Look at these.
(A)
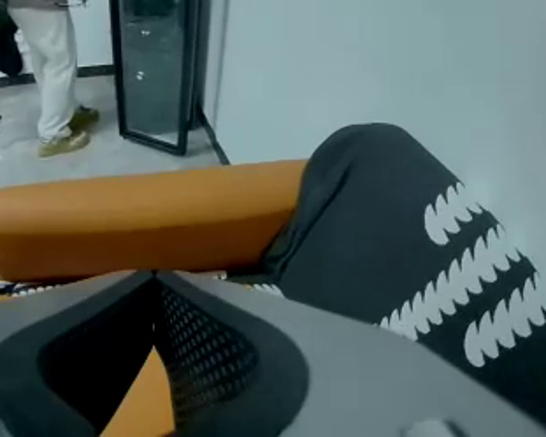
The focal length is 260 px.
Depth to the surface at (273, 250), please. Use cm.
47.9 centimeters.
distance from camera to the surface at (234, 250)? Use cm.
45.6 centimeters.
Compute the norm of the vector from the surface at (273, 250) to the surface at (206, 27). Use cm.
100.7 centimeters.
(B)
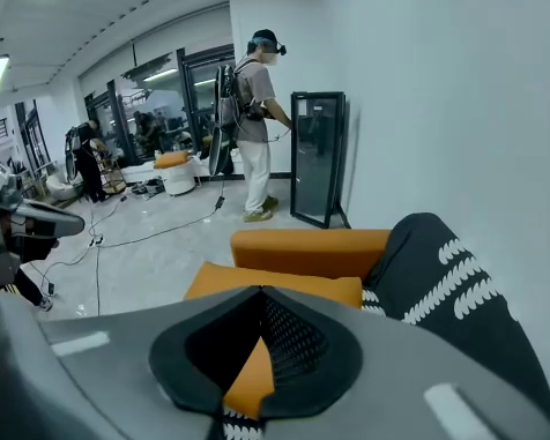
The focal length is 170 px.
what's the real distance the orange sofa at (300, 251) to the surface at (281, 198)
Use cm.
144.1 centimeters.
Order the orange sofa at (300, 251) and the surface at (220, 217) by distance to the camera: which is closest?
The orange sofa at (300, 251).
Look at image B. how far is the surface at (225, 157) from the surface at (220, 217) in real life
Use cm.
64.9 centimeters.
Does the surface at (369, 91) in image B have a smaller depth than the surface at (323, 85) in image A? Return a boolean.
False
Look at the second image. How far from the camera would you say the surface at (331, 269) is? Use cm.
58.2 centimeters.
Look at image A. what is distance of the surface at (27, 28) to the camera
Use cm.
55.1 centimeters.
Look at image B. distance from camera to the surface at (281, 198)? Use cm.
194.8 centimeters.
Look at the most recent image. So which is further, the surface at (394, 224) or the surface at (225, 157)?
The surface at (225, 157).
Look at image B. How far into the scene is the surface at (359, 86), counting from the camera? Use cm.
84.7 centimeters.
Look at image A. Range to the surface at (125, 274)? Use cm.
9.3 centimeters.
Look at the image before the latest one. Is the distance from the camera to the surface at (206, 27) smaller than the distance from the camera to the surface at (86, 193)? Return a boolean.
False
